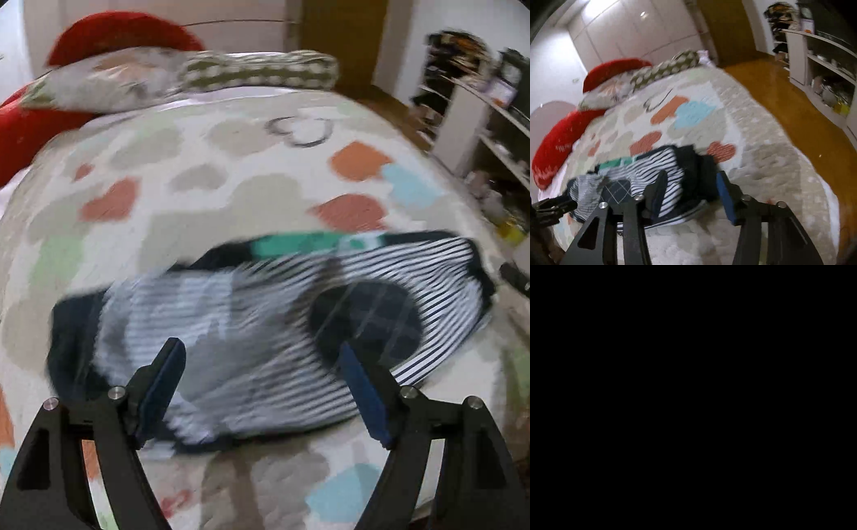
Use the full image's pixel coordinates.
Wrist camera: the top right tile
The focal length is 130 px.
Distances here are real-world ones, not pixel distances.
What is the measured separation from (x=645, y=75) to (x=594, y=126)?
41.3 cm

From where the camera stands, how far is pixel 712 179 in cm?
14.2

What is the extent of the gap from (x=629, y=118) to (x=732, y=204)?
0.43 meters

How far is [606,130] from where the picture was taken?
0.44 metres

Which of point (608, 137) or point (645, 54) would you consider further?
point (645, 54)

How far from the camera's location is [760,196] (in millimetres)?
120

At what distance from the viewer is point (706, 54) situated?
3.294 feet

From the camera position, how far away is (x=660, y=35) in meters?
1.41

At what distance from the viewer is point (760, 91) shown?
1186mm

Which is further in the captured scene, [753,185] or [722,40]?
[722,40]

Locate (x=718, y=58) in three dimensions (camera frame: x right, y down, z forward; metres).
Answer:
(0.561, -1.672, 2.129)

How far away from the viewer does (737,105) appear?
0.800ft

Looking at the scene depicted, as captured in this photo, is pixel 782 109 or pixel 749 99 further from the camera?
pixel 782 109

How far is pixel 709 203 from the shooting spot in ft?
0.45

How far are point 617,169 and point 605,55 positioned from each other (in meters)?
2.42

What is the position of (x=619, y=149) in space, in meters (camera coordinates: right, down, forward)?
(-0.193, 0.024, 0.298)
